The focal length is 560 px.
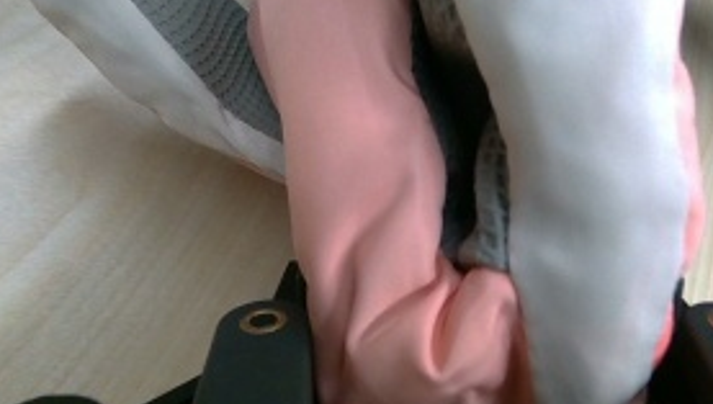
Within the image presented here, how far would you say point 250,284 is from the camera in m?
0.13

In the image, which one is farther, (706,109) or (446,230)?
(706,109)

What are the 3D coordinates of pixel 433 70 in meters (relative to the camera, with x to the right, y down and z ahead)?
(0.010, -0.018, 0.074)

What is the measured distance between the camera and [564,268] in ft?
0.20

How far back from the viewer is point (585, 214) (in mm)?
60

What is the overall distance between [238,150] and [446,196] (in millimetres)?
35

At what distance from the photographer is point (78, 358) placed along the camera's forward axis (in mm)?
109

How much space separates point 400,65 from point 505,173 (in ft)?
0.06

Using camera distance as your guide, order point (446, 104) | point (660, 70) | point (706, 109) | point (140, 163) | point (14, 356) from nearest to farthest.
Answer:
point (660, 70) → point (446, 104) → point (14, 356) → point (140, 163) → point (706, 109)

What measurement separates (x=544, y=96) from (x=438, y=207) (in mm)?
20

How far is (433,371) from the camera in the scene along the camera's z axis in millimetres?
64

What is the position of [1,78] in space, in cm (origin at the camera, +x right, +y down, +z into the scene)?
(-7.3, -2.6, 12.2)

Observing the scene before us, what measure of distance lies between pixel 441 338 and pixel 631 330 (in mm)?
22

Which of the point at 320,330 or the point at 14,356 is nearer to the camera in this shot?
the point at 320,330

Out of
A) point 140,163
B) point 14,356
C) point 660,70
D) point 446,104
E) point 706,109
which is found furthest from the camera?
point 706,109

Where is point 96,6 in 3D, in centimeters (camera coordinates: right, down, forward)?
(-3.6, -2.8, 8.2)

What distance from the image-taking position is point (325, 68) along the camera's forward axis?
71 millimetres

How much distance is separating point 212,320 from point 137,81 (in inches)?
2.15

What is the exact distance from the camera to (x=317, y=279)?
0.237ft

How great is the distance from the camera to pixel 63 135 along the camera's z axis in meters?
0.12

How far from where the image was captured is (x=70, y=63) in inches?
5.10

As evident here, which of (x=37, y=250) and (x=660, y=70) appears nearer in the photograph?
(x=660, y=70)
